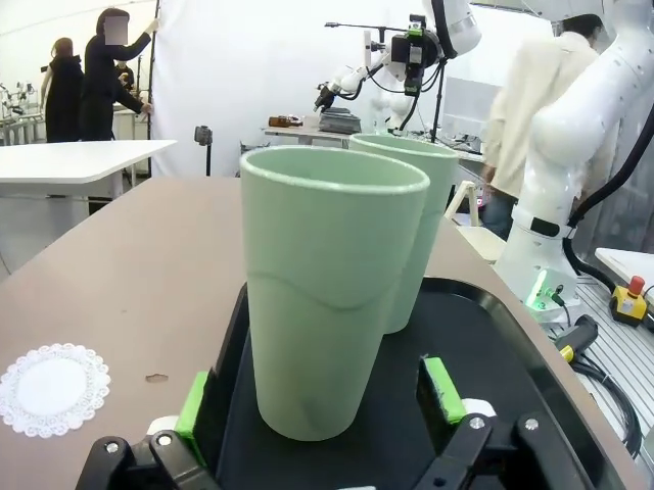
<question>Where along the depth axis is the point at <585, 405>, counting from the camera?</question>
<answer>~0.229 m.</answer>
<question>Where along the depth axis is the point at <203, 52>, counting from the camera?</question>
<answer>~2.250 m.</answer>
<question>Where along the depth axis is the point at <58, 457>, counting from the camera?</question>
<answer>~0.153 m.</answer>
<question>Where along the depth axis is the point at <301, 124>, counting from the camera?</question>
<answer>~1.932 m.</answer>
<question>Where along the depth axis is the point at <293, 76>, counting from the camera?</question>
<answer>~2.431 m.</answer>
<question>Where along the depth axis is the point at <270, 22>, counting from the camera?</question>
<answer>~2.262 m.</answer>
